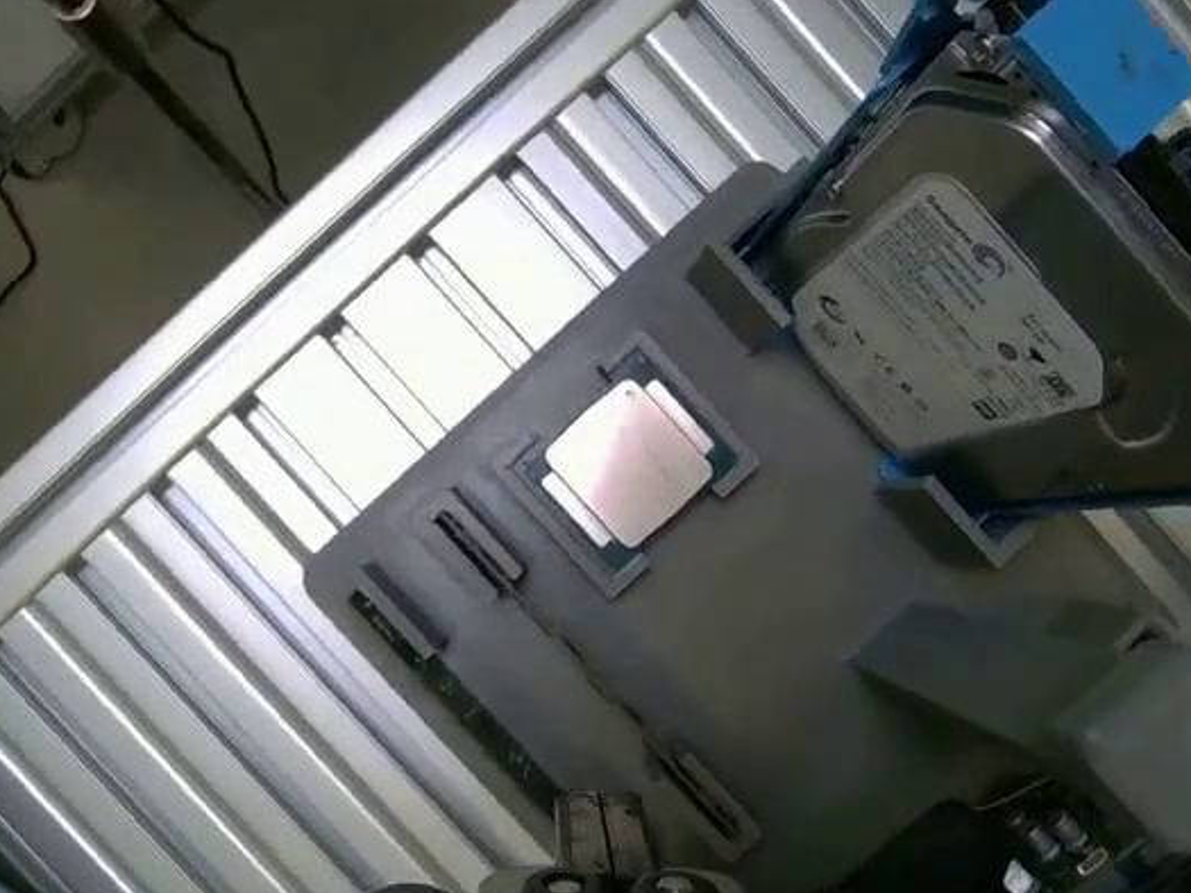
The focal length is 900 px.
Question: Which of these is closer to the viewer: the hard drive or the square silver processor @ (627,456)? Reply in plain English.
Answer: Pretty sure it's the hard drive.

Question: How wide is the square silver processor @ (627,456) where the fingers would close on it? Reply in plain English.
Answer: Around 0.043 metres, I'd say.

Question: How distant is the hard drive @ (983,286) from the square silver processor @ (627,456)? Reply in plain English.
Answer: It comes to 0.116 metres.

